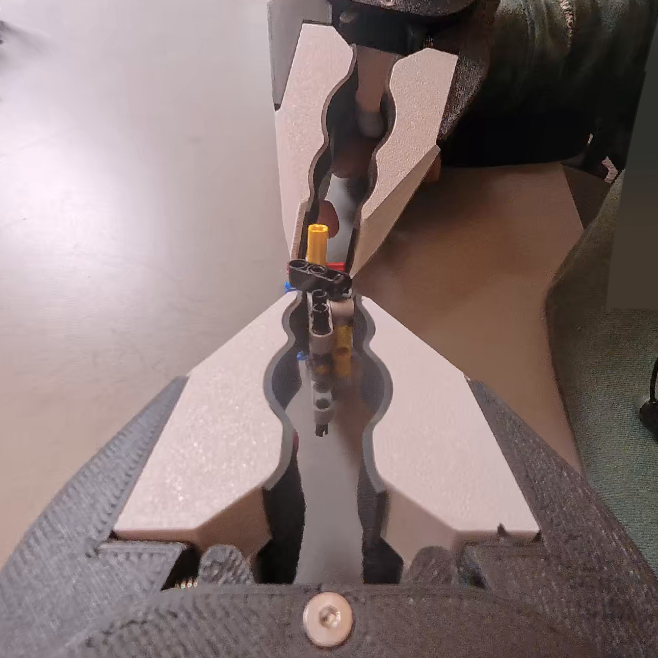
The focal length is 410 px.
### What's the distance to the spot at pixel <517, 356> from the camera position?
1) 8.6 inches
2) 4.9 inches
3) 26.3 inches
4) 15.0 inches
1

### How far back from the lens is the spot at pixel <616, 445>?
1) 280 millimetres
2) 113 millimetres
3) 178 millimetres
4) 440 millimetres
3

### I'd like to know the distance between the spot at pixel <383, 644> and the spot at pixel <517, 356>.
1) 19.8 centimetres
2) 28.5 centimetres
1

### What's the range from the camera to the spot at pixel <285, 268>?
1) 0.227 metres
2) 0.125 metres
1

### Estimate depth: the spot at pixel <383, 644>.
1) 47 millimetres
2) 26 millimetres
1

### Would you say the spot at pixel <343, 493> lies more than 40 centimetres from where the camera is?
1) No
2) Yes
1

